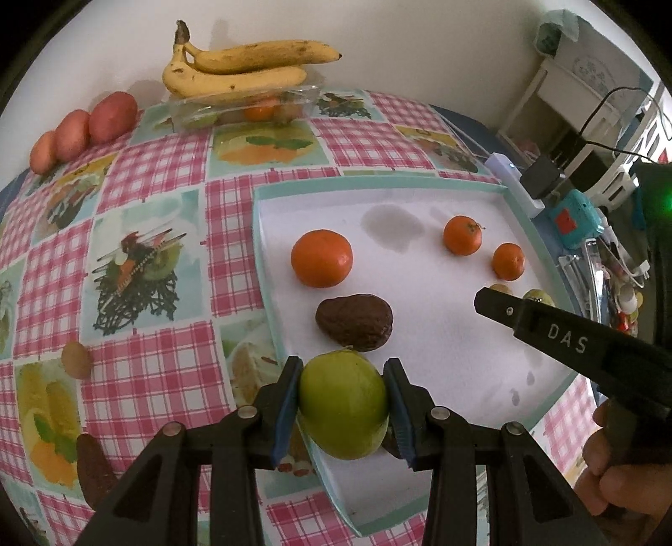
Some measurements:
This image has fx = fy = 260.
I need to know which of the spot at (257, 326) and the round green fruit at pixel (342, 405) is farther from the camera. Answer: spot at (257, 326)
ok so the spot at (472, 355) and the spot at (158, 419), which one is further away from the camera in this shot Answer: spot at (472, 355)
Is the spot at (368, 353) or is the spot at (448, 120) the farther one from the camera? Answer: spot at (448, 120)
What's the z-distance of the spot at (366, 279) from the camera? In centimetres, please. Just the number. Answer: 18.5
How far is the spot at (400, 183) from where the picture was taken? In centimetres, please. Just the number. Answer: 20.9
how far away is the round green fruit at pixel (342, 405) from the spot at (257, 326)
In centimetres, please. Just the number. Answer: 9.0
